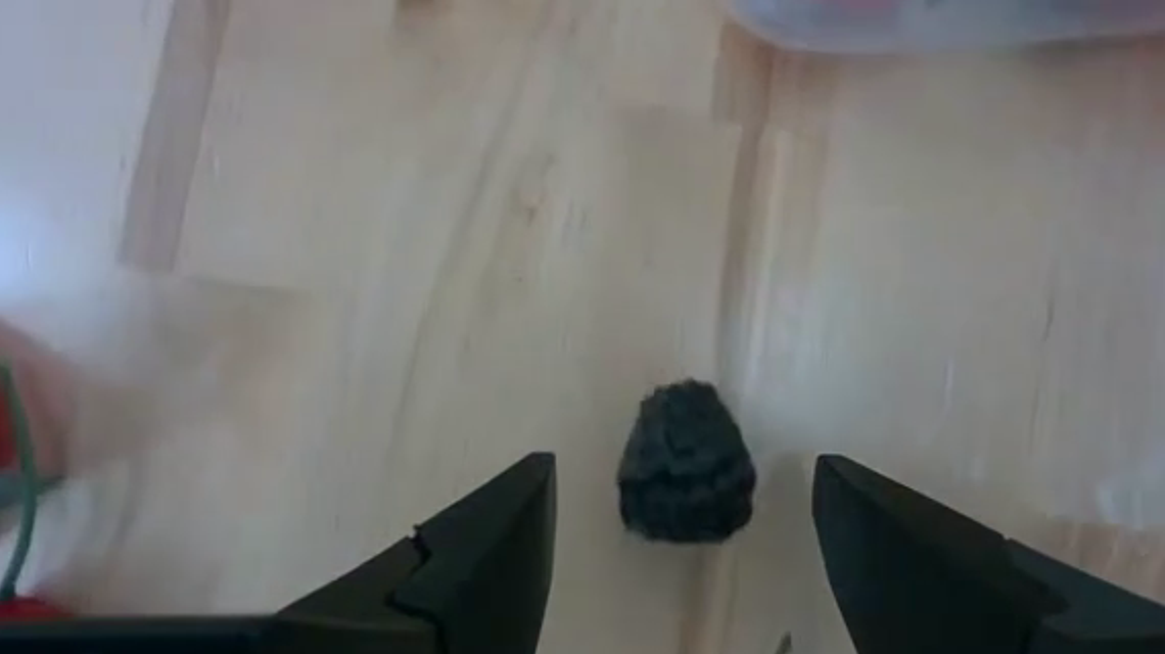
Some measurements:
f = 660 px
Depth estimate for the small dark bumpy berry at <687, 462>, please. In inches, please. The depth is 4.4 in.
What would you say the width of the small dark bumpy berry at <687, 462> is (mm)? 23 mm, roughly.
